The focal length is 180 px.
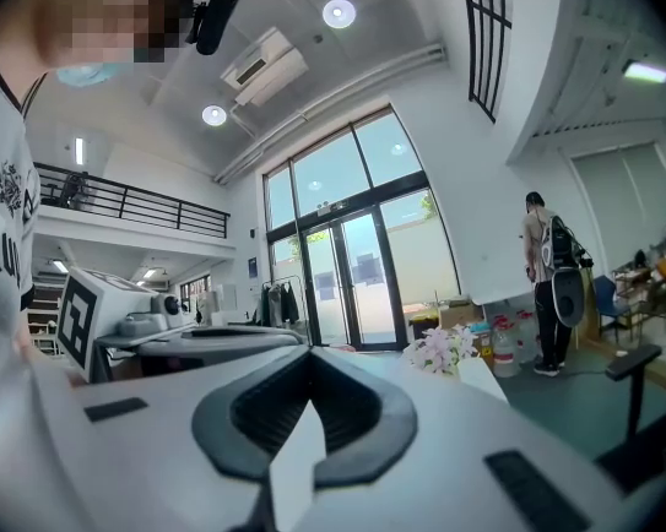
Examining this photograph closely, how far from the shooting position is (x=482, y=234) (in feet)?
6.750

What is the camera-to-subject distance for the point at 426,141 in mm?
2401

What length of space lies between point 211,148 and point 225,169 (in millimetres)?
659

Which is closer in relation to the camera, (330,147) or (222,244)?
(330,147)

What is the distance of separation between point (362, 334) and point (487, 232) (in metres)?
2.406

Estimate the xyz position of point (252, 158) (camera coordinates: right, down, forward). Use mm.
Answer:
(-1921, -2608, 3832)

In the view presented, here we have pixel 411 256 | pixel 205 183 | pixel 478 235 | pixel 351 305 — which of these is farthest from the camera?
pixel 205 183

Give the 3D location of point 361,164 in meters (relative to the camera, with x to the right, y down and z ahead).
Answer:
(0.550, -1.873, 3.180)

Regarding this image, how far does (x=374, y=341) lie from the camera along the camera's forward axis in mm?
2978

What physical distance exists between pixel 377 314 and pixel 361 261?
0.920 m

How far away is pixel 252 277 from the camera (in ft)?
12.777

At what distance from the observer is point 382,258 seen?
2994 millimetres

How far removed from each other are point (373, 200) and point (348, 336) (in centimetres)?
238.1

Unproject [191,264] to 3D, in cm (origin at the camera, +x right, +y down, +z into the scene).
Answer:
(-421.3, -2.9, 467.2)

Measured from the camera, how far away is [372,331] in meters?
3.010

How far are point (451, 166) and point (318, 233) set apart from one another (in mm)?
2529

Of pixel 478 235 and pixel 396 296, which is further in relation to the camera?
pixel 396 296

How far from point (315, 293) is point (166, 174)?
4.423 meters

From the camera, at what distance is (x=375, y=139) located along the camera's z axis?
305.8 cm

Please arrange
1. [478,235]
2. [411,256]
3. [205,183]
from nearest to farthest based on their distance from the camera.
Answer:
[478,235], [411,256], [205,183]

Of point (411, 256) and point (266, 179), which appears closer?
point (411, 256)

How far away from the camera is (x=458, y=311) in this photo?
6.336ft

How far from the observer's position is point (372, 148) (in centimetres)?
308.7
